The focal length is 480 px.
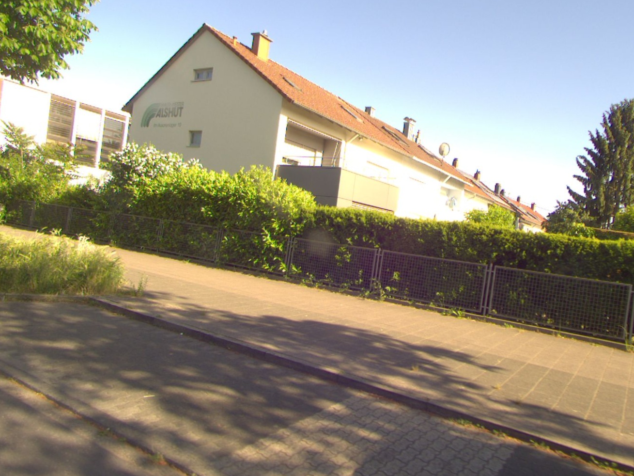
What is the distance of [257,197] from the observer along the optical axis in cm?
1280

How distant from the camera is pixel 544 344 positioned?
736 cm

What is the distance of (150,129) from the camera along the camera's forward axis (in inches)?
938

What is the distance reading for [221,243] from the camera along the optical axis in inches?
527

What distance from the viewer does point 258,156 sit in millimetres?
19240

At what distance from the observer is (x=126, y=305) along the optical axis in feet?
24.1

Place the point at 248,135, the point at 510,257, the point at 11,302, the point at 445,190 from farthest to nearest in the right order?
the point at 445,190 > the point at 248,135 > the point at 510,257 > the point at 11,302

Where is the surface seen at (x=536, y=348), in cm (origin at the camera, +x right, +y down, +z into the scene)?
(338, 164, 698)

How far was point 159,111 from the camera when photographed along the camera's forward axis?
23.5m

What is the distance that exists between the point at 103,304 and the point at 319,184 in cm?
1087

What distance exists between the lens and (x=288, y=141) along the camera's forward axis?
67.9 ft

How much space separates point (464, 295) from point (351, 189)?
8753 mm

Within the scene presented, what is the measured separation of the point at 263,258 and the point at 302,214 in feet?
5.16

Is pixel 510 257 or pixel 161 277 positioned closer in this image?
pixel 510 257

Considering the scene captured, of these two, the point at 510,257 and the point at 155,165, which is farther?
the point at 155,165

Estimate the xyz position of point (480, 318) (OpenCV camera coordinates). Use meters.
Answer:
(3.14, 1.49, 8.86)

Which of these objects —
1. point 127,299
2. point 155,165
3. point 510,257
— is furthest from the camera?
point 155,165

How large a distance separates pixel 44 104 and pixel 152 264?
1393 inches

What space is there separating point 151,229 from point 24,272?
25.8 feet

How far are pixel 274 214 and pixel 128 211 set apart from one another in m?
6.61

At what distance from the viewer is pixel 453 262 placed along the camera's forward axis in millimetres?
9422

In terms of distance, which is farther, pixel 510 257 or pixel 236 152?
pixel 236 152

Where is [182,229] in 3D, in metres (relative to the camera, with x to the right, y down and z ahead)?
(-3.85, -0.24, 14.48)
